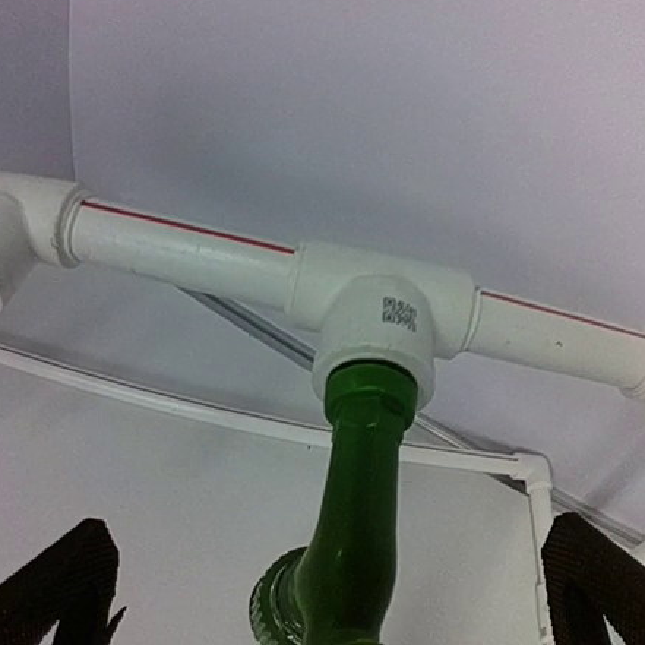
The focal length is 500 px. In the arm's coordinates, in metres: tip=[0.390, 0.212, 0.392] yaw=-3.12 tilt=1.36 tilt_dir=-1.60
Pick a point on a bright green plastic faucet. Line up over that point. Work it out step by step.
Bright green plastic faucet: pixel (323, 594)
Going straight down, the gripper lands at: (330, 568)
Error right in the picture ≈ -0.001 m
Error up in the picture ≈ -0.006 m
Picture right, in the arm's axes = (cos(yaw), sin(yaw)) = (cos(-3.12), sin(-3.12)) = (-1.000, -0.022)
Picture up, in the arm's axes = (-sin(yaw), cos(yaw)) = (0.022, -1.000)
Move = error right * picture right + error up * picture up = -0.001 * (-1.000, -0.022) + (-0.006) * (0.022, -1.000) = (0.001, 0.006) m
Goal = tip + move = (0.390, 0.212) + (0.001, 0.006) = (0.391, 0.218) m
Length of the move = sqrt(0.001^2 + 0.006^2) = 0.006 m
Already lined up (within 0.02 m)? 0.006 < 0.02, so yes
